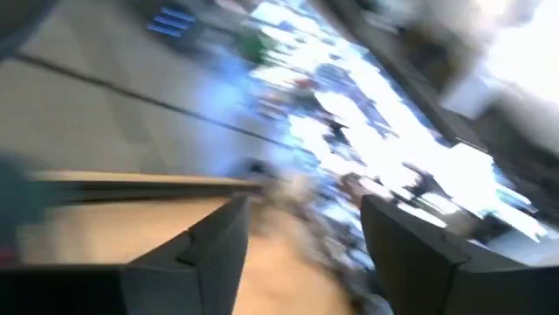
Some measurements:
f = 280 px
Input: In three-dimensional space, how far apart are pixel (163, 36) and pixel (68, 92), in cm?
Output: 189.3 centimetres
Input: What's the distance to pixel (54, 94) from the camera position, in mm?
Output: 1498 millimetres
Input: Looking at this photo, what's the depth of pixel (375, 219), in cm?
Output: 9.3 centimetres
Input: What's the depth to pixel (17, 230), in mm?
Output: 226 millimetres
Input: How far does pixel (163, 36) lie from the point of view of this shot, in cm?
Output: 317.6 centimetres
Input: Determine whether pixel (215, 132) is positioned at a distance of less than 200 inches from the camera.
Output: Yes
